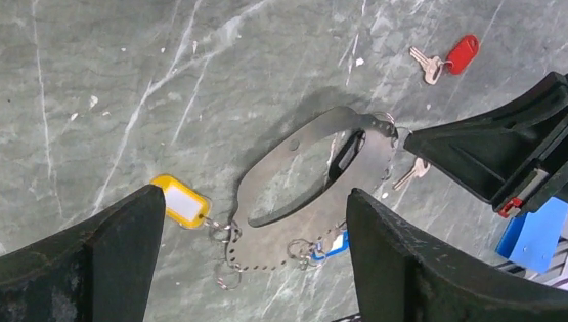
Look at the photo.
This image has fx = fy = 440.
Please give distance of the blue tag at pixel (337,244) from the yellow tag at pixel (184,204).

Estimated: 170 mm.

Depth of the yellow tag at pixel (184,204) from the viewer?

I'd estimate 295 mm.

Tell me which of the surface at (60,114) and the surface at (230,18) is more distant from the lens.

The surface at (230,18), it's more distant.

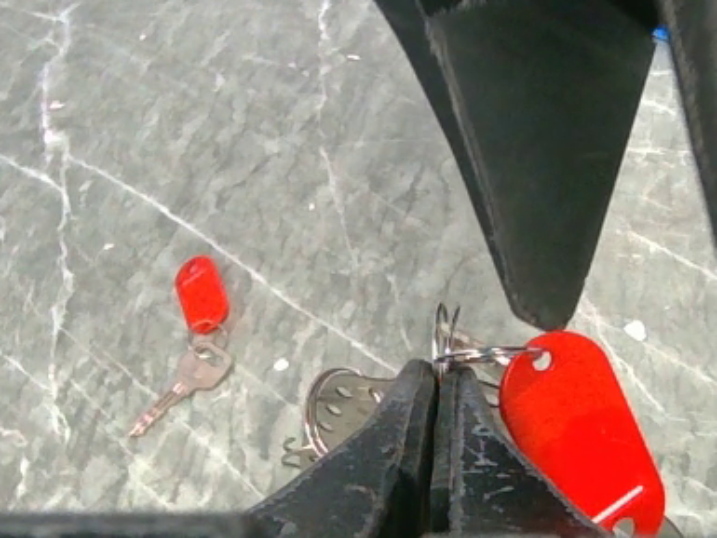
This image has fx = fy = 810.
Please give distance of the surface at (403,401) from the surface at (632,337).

Estimated: 253 mm.

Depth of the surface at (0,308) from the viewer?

I'd estimate 430 mm.

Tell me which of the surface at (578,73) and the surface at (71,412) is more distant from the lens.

The surface at (71,412), it's more distant.

